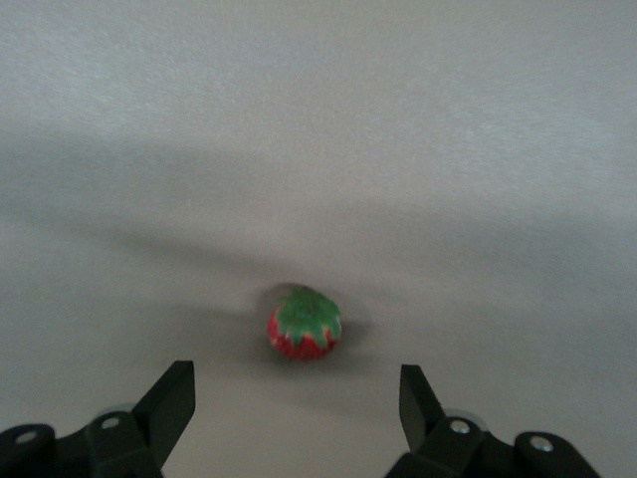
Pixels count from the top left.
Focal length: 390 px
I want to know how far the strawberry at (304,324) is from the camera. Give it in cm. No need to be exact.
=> 17 centimetres
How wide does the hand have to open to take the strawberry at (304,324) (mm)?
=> 30 millimetres
